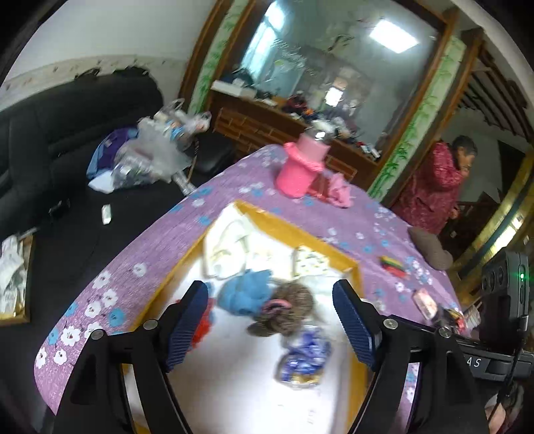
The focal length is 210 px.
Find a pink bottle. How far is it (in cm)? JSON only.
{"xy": [304, 163], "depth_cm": 41.4}
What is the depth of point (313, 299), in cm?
22.1
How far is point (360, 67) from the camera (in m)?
0.93
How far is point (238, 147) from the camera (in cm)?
125.4
